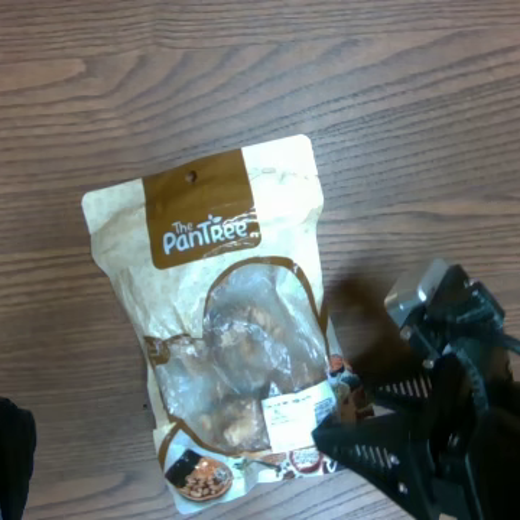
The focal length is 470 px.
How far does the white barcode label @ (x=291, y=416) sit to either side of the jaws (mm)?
Maybe 26 mm to the right.

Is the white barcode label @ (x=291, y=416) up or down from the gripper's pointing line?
The gripper should go down.

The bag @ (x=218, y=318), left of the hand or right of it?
Left, judging by the image.

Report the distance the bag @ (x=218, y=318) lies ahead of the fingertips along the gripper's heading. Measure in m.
About 0.183 m along the axis.

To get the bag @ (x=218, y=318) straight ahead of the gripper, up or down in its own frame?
Move the gripper down.

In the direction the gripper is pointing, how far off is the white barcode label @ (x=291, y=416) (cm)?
Roughly 15.5 cm.

